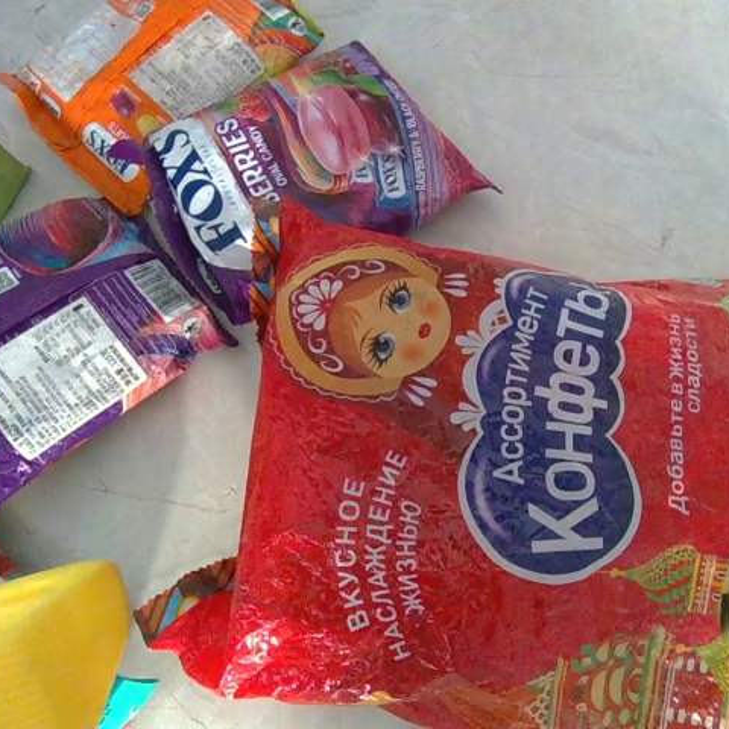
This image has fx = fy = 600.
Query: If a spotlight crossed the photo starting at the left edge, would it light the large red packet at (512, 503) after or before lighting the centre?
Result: After.
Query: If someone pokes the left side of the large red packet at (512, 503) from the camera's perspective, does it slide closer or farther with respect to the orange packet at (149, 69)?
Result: Farther.
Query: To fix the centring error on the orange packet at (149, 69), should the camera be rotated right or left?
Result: Left.
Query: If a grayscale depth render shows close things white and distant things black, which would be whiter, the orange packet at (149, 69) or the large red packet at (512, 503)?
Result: The large red packet.
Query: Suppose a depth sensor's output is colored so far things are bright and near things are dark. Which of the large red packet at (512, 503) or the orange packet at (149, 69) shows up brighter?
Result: The orange packet.
